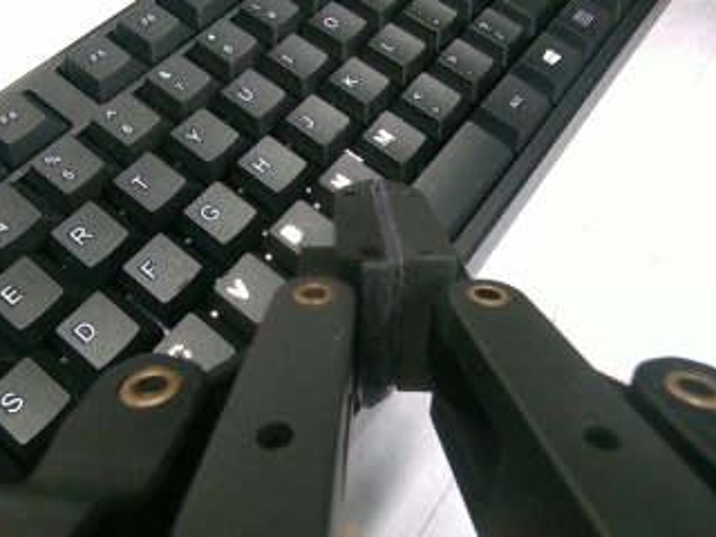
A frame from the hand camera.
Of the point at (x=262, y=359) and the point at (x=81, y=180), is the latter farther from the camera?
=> yes
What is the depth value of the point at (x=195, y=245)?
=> 117 mm
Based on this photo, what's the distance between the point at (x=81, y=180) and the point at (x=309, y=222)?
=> 57 mm
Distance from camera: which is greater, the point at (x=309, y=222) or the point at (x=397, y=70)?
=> the point at (x=397, y=70)
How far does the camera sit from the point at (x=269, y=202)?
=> 120 mm
